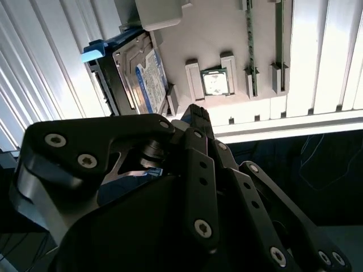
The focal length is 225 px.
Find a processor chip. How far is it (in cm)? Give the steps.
Pixel: (215, 82)
Edges: (213, 70), (217, 95)
Apparent size = √((217 - 213)² + (95 - 70)²) = 25 px
Actual size ≈ 3.6 cm
Distance = focal length · actual size / apparent size = 225 · 3.6 / 25 = 32.4 cm
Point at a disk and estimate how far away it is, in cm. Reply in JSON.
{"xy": [142, 77], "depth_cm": 21.6}
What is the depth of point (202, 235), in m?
0.06
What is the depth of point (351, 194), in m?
1.52
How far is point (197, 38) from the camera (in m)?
0.29
